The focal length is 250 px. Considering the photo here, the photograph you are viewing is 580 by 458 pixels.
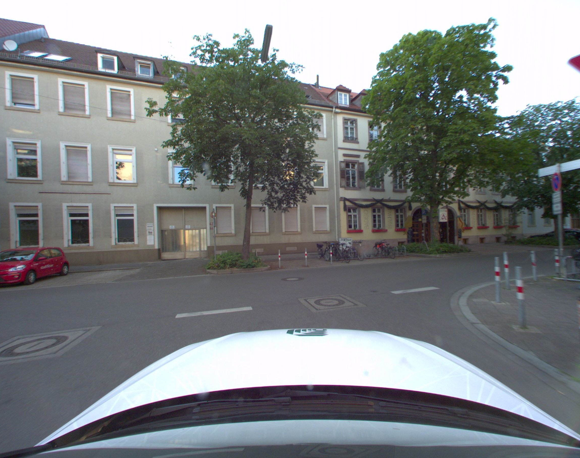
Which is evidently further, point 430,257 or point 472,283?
point 430,257

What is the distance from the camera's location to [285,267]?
41.9ft

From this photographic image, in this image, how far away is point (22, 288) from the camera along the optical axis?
9.98 m

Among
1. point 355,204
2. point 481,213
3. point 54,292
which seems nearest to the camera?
point 54,292

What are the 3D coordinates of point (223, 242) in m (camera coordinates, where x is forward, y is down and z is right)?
(17.99, 0.97, -4.72)

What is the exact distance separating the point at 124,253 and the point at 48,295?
29.7 ft

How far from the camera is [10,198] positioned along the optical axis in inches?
598

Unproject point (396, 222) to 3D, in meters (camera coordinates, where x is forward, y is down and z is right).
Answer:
(21.86, -0.58, 9.74)

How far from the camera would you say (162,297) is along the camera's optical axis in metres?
6.70

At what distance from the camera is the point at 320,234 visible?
19935 millimetres

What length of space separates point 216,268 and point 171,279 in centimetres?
203

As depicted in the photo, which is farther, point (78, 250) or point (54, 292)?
point (78, 250)

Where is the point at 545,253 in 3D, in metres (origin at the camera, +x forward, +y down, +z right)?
(14.30, 1.49, 15.86)

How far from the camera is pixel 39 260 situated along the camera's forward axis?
11.1 meters

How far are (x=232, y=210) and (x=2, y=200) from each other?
12660 mm

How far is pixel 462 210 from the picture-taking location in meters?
24.0

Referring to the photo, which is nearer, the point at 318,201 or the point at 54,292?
the point at 54,292

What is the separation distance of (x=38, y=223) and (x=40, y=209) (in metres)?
4.60

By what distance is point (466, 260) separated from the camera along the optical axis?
40.0ft

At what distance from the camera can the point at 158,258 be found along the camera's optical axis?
17.0 meters

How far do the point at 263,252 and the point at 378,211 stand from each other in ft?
36.8

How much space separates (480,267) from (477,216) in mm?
18887

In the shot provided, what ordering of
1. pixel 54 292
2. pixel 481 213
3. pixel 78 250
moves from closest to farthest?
pixel 54 292
pixel 78 250
pixel 481 213
